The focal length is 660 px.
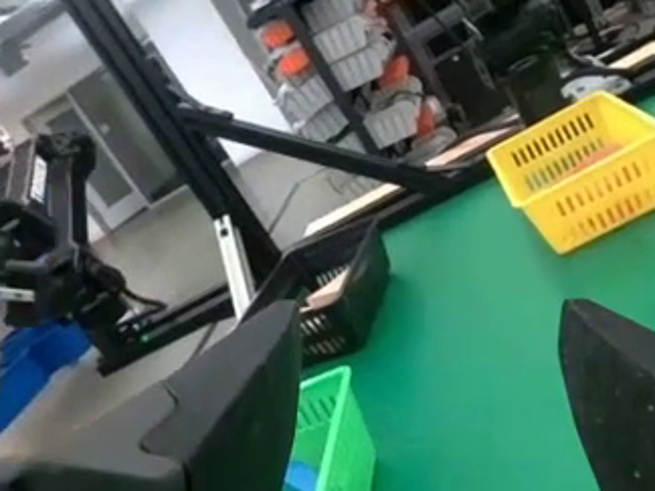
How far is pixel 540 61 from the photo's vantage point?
2.054 ft

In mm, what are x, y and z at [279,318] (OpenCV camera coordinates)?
(-7, 10, 96)

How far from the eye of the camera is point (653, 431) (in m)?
0.08

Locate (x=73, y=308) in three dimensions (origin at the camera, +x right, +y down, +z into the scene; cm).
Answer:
(-31.2, 7.6, 82.9)

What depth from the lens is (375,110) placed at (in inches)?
107.83

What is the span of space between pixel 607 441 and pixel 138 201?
4.68m

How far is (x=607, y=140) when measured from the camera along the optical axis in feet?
1.80

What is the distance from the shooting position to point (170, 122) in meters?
0.70

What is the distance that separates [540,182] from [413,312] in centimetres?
16.8

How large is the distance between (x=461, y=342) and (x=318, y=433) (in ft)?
0.40

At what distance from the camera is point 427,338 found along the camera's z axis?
1.591 ft

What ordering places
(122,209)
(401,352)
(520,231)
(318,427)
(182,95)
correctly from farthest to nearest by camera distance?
(122,209) > (182,95) > (520,231) > (401,352) > (318,427)

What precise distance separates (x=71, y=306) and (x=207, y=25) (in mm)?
4348

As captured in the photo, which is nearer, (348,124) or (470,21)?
(470,21)

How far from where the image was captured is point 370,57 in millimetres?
2602

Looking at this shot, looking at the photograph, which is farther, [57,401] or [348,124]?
[57,401]

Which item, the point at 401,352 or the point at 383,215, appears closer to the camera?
the point at 401,352

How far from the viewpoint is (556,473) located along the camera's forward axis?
31.2 cm

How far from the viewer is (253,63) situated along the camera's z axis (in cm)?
483.4

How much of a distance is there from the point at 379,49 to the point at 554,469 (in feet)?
8.15

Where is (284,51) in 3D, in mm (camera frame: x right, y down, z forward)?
(-165, -753, 2512)

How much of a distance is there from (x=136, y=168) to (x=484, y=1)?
422.0cm

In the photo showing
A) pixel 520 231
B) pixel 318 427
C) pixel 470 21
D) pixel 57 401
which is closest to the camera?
pixel 318 427
